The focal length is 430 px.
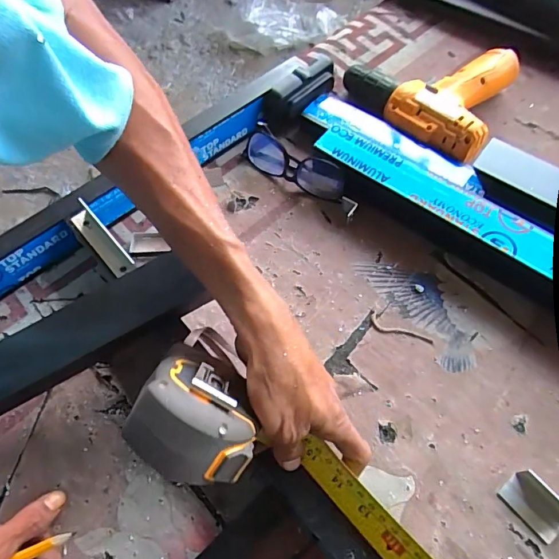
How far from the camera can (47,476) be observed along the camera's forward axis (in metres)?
0.365

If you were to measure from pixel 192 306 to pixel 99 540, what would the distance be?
0.657 ft

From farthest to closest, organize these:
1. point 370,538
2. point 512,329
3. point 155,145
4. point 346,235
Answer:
point 346,235, point 512,329, point 370,538, point 155,145

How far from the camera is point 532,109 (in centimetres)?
54.2

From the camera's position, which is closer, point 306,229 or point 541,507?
point 541,507

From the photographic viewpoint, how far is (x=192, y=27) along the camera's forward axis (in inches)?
68.63

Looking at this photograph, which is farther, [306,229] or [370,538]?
[306,229]

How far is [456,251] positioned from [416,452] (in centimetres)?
20.8

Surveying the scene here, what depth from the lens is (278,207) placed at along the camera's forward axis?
1.609ft

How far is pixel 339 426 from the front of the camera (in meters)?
0.288

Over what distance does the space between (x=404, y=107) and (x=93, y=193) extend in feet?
1.183

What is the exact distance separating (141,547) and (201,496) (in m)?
0.058

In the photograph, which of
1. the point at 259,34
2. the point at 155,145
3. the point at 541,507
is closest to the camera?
the point at 155,145

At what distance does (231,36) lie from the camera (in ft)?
5.483

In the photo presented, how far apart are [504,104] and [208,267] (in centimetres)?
47.6

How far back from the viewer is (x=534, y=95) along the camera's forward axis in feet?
1.803

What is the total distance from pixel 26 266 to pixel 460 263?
17.54 inches

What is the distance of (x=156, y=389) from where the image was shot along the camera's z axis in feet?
0.800

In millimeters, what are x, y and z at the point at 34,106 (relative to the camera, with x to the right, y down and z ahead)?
(-107, -75, 187)

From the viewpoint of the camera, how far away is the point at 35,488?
361 millimetres

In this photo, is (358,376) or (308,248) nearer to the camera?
(358,376)

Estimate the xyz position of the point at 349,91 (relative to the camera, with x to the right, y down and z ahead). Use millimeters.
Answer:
(90, -241, 550)

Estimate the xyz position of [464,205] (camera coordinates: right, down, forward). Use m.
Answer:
(0.183, -0.073, 0.425)
